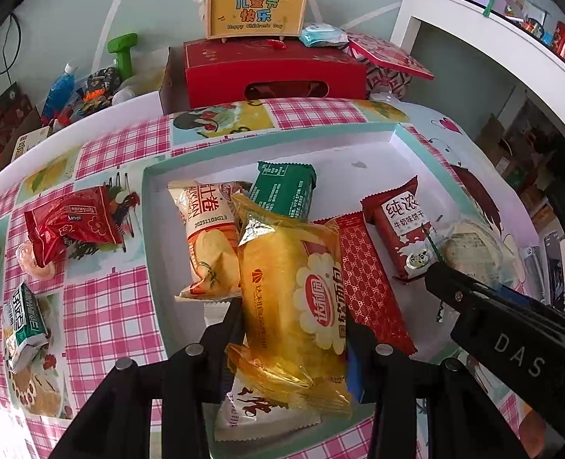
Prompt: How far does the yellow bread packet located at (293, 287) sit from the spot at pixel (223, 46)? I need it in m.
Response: ~0.483 m

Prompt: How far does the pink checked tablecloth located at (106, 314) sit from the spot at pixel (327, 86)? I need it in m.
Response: ~0.459 m

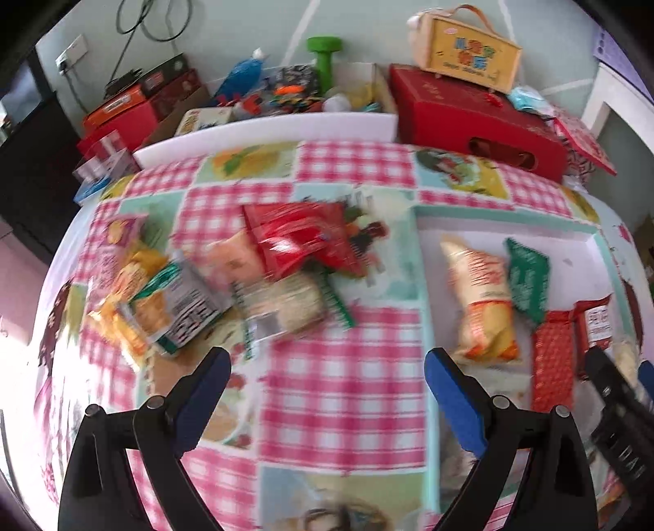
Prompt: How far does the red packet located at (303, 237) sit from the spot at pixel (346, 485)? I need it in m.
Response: ~0.176 m

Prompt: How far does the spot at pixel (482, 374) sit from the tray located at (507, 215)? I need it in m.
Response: ~0.153 m

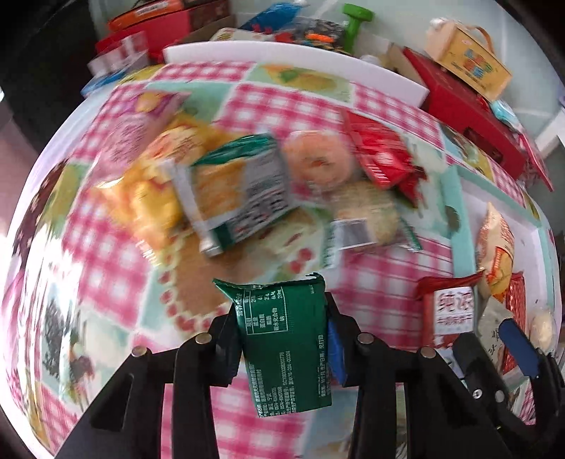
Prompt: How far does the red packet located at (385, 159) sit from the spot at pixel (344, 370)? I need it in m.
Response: ~0.125 m

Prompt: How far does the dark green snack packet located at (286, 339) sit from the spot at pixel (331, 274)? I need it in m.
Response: ~0.062 m

